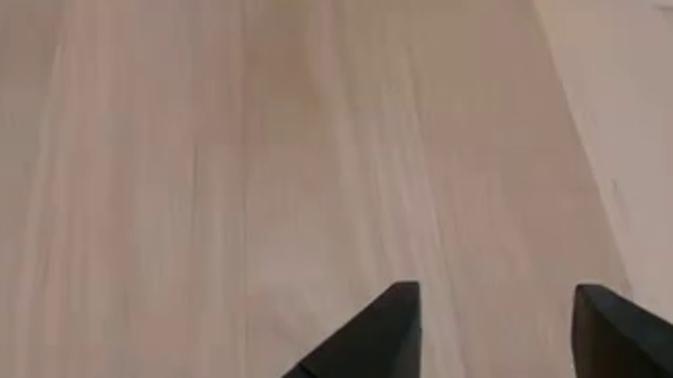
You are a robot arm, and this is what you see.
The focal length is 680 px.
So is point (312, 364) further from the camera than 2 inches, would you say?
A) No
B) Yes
B
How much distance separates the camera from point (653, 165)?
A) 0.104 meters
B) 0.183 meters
B
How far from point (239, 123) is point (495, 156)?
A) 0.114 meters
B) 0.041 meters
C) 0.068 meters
C
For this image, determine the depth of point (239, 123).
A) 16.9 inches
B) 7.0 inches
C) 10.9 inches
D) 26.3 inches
B
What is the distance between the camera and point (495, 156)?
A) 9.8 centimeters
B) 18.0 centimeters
B
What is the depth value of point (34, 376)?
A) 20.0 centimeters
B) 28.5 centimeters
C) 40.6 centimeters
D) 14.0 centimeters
D
